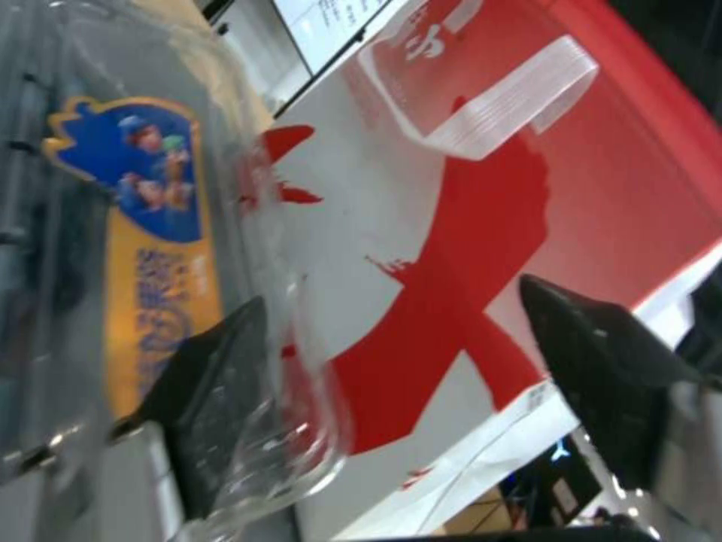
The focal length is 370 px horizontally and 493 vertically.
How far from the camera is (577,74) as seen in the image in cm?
19.1

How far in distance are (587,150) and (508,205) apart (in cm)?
4.7

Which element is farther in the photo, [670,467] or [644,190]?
[644,190]

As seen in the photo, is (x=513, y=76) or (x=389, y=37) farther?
(x=389, y=37)

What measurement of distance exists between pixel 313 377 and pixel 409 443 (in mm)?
71

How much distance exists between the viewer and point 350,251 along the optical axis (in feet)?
0.844

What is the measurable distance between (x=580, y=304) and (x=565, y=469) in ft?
6.057

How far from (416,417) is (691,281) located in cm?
15.2

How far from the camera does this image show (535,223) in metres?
0.207

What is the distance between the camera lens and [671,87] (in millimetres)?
195

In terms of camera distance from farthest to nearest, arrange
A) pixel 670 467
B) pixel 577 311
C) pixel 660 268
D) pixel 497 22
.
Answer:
pixel 497 22
pixel 660 268
pixel 577 311
pixel 670 467

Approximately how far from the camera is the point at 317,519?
8.42 inches

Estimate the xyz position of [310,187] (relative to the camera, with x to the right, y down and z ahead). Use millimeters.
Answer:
(-41, -52, 297)

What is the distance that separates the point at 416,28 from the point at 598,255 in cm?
19.6

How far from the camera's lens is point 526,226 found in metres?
0.208

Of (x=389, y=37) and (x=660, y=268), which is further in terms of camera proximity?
(x=389, y=37)

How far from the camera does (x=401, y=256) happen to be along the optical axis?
0.237 meters

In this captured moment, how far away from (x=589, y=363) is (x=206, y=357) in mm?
99

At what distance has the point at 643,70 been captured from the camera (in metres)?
0.200

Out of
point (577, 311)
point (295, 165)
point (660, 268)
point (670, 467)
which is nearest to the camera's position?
point (670, 467)

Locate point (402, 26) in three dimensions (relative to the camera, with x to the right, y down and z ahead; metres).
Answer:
(0.035, -0.158, 0.309)

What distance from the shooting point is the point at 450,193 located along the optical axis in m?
0.230

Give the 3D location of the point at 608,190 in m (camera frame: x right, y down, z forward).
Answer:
(0.133, -0.033, 0.195)
